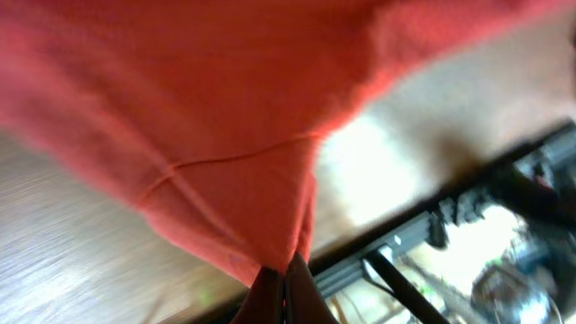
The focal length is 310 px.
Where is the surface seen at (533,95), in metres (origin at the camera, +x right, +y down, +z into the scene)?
(0.377, -0.103, 0.462)

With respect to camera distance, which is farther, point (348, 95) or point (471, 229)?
point (471, 229)

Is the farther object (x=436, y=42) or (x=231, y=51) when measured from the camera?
(x=436, y=42)

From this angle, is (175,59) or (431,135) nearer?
(175,59)

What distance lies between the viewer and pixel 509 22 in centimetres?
37.8

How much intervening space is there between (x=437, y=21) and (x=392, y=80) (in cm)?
7.8

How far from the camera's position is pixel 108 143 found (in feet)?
0.82

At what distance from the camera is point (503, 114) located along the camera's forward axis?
1.488ft

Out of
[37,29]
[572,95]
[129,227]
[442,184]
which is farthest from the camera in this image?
[572,95]

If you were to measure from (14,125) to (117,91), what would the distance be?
76 mm

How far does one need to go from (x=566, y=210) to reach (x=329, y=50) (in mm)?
388

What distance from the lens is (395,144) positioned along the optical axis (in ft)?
1.28

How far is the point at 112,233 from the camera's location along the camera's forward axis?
0.29 meters

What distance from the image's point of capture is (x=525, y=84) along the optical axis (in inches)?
17.51

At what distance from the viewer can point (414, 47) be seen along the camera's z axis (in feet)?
1.10

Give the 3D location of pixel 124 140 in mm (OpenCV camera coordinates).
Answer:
(-138, -18, 253)

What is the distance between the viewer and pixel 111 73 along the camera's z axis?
0.23 metres

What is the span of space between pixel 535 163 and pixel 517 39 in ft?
0.70

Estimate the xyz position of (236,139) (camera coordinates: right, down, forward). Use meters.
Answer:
(-0.048, -0.021, 0.284)

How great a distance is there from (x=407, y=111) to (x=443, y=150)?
10.4 cm

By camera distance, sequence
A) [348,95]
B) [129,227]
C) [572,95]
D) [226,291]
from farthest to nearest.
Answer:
[572,95]
[226,291]
[348,95]
[129,227]

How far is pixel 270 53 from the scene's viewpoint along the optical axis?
0.911 ft

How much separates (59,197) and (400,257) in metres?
0.43
